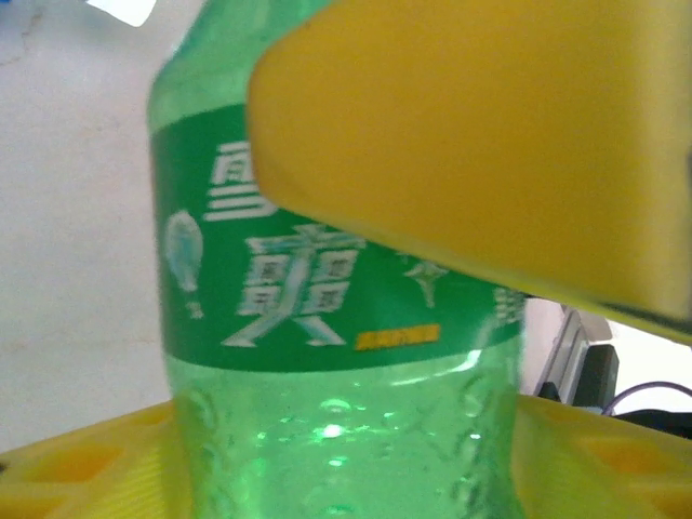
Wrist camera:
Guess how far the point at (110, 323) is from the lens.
175 mm

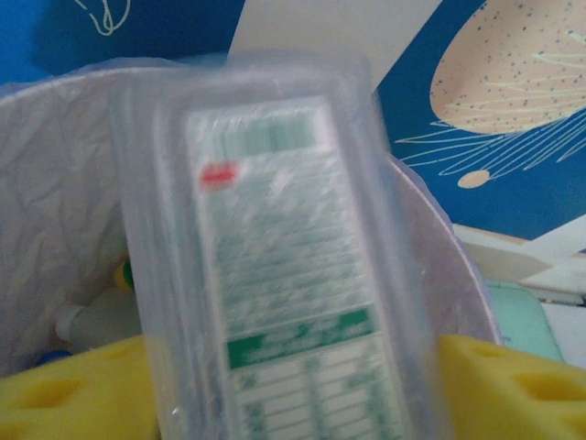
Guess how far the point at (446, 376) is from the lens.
86 mm

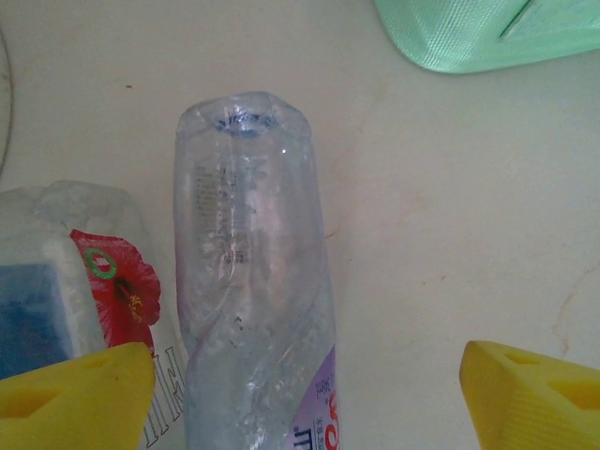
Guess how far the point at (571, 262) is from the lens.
157 mm

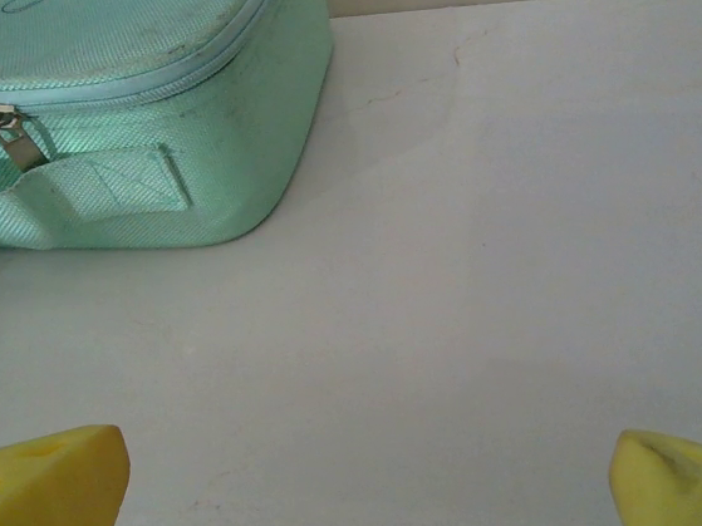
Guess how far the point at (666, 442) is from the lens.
81 mm

